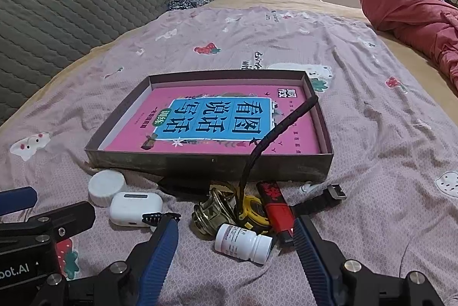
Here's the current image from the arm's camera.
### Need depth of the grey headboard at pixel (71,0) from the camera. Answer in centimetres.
I'd estimate 56.3 cm.

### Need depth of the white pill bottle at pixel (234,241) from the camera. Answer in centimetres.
I'd estimate 18.8 cm.

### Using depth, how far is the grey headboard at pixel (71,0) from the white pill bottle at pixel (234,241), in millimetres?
approx 998 mm

